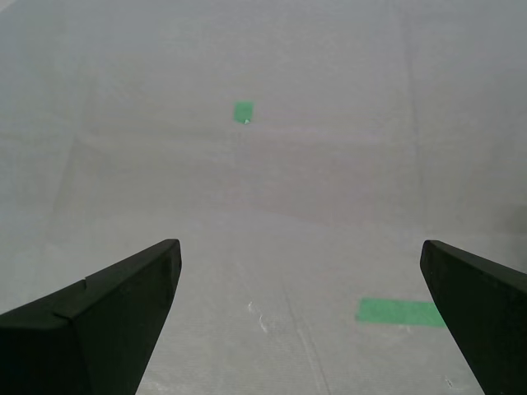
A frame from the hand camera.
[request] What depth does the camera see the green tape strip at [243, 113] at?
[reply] 32.1 cm.
